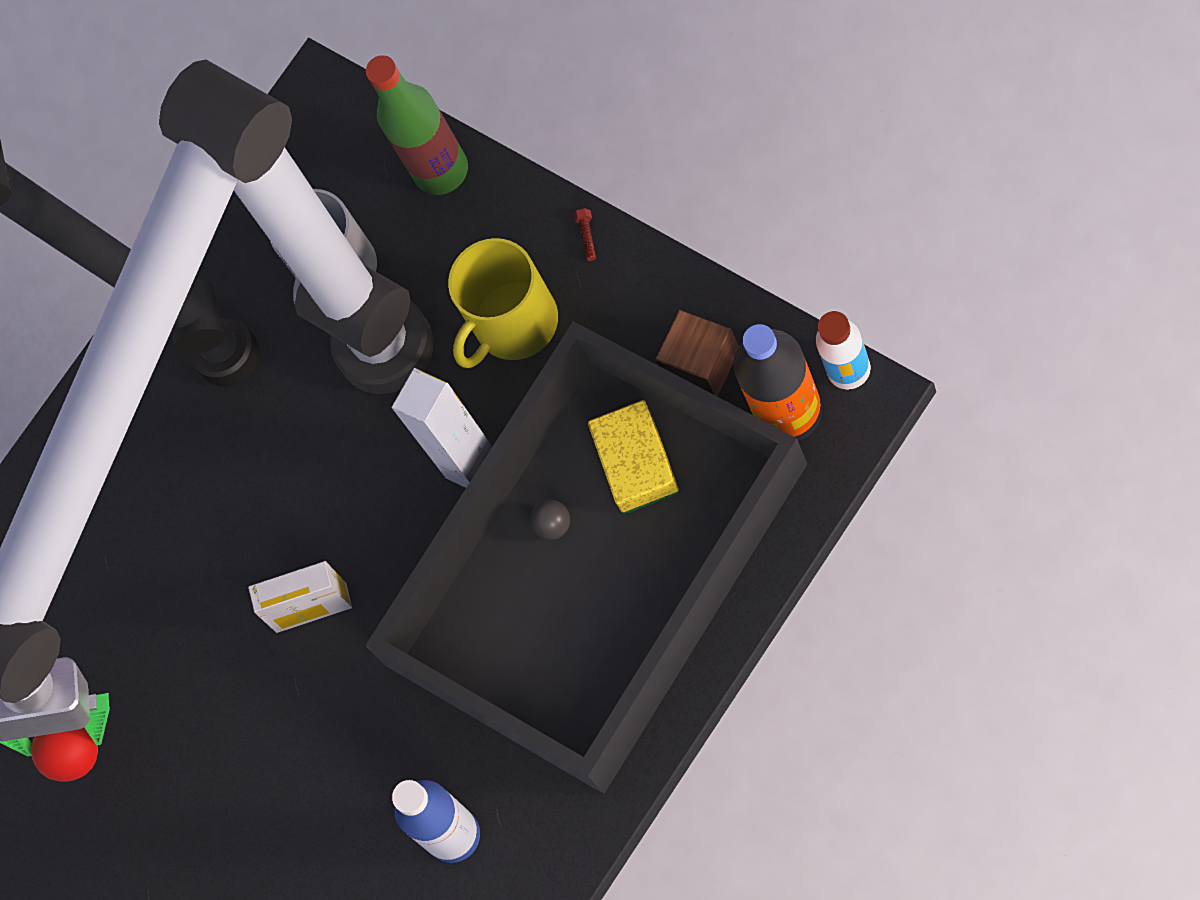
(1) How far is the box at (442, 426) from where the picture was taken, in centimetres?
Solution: 284
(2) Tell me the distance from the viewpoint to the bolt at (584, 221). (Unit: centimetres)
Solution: 305
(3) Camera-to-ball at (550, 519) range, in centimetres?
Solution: 292
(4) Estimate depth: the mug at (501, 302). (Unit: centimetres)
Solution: 305
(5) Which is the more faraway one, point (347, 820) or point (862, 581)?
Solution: point (862, 581)
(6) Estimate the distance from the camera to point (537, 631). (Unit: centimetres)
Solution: 292
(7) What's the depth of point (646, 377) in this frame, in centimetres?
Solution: 292
